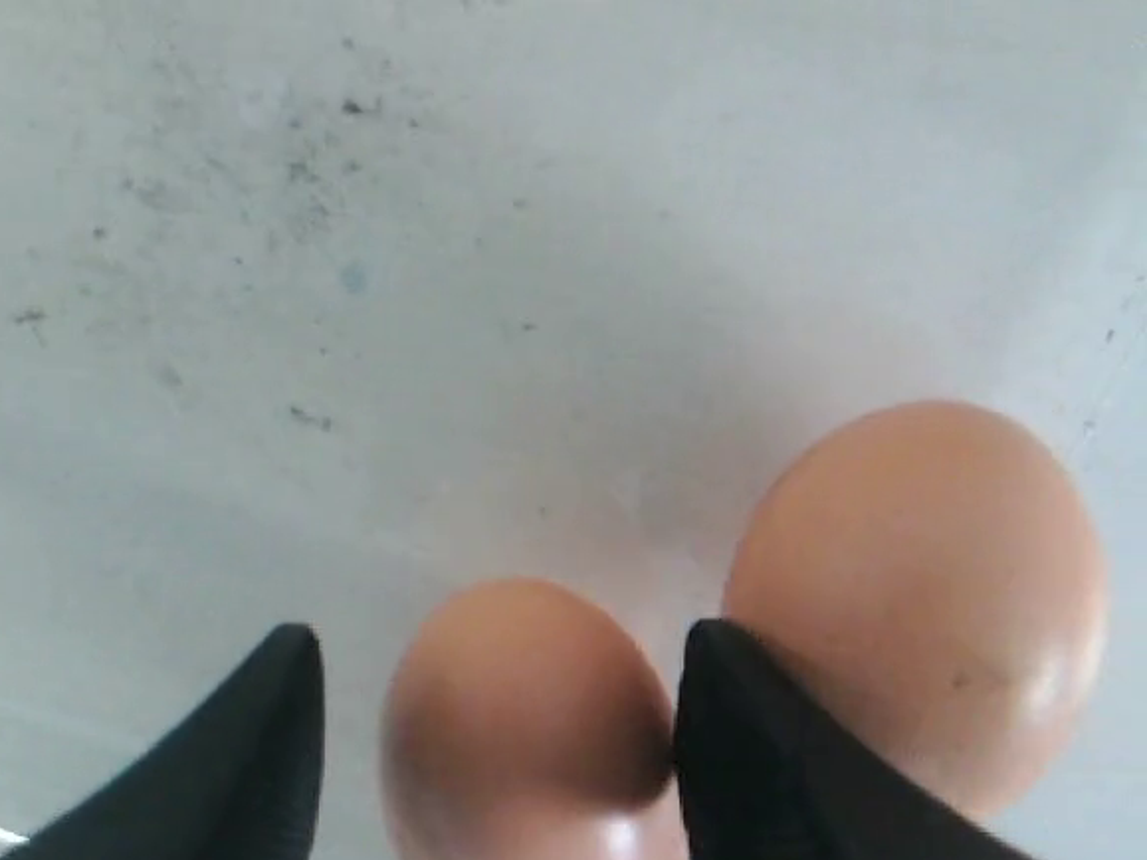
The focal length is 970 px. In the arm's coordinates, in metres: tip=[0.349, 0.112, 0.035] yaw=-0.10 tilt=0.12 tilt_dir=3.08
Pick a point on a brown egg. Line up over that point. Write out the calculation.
Brown egg: pixel (533, 811)
Where the gripper would land: (505, 693)
Gap right in the image: about 0.005 m
Gap up in the image: about -0.006 m
Image right, in the arm's axes = (cos(yaw), sin(yaw)) = (cos(-0.10), sin(-0.10)) = (0.995, -0.100)
Image up, in the arm's axes = (-sin(yaw), cos(yaw)) = (0.100, 0.995)
Move = gap right * image right + gap up * image up = 0.005 * (0.995, -0.100) + (-0.006) * (0.100, 0.995) = (0.004, -0.006) m
Target = tip + move = (0.349, 0.112) + (0.004, -0.006) = (0.353, 0.106) m
Length of the move = sqrt(0.004^2 + (-0.006)^2) = 0.007 m
Lined up before moving (within 0.02 m)? 0.007 < 0.02, so yes
